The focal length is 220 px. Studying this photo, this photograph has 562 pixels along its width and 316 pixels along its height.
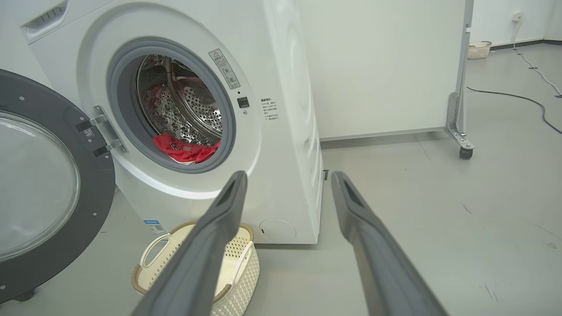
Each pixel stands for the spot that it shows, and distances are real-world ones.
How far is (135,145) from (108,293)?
1.537 ft

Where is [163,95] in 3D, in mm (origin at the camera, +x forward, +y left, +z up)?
(627, 342, 186)

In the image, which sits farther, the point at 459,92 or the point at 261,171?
the point at 459,92

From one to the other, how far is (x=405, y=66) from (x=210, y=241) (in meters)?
0.965

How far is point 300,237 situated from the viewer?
580mm

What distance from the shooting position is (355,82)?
878 millimetres

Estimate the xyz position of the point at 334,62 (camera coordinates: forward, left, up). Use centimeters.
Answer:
(85.2, -21.5, 37.8)

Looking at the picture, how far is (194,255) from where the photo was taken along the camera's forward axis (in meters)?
0.062

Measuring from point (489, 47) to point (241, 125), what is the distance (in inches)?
106.40

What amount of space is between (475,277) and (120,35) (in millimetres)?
868

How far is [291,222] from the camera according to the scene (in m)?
0.555

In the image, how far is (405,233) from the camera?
1.899 ft

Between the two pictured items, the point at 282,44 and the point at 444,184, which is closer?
the point at 282,44

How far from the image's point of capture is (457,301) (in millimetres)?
415

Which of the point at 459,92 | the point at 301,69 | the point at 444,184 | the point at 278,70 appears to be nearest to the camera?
the point at 278,70

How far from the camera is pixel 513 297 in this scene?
391 mm

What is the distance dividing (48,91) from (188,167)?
0.322 meters

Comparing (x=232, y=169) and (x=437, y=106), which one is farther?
(x=437, y=106)

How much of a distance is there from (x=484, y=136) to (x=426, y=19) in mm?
545

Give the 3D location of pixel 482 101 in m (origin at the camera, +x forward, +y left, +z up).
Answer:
(1.160, -1.125, 0.322)

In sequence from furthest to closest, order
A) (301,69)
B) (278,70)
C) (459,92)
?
(459,92)
(301,69)
(278,70)

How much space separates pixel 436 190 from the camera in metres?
0.692

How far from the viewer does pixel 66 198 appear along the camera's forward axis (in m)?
0.432
